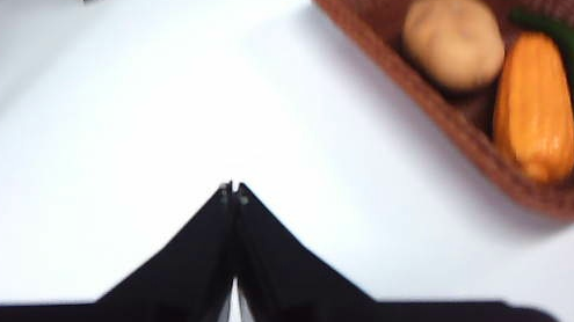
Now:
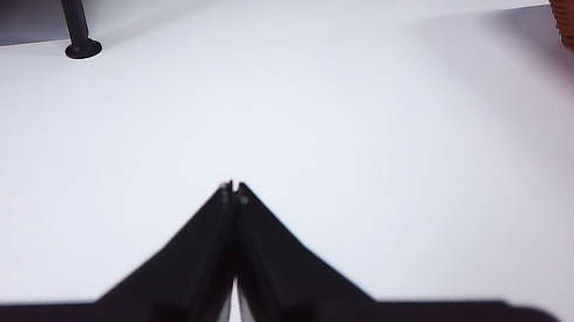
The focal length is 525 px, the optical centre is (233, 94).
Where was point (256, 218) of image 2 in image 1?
on the gripper
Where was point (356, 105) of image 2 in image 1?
[201, 143]
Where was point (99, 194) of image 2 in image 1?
[21, 287]
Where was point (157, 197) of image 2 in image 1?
[65, 278]
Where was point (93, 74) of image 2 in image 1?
out of view
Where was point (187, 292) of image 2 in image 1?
on the gripper
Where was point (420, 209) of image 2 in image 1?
hidden
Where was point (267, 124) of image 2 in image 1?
[136, 181]
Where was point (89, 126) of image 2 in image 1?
out of view
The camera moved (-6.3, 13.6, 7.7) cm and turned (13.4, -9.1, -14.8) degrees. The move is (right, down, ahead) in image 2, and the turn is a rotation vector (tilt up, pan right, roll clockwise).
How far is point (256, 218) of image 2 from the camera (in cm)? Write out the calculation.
In image 1: it moves with the camera, so can't triangulate
Depth by eye ≈ 10.8 cm
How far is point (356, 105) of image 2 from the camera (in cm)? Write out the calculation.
In image 1: (201, 143)
Lens distortion: small
Corrected for the turn = (201, 143) rotated by (-13.4, 9.1, 14.8) degrees = (256, 271)
Shift in y = 271 − 105 = 166 px
Pixels from centre = 271 − 94 = 177 px
Depth = (focal length × move down − pixels from centre × move ahead) / shift = (525 × 13.6 − 177 × 7.7) / 166 = (7140 − 1362.9) / 166 = 5777.1 / 166 = 34.8 cm
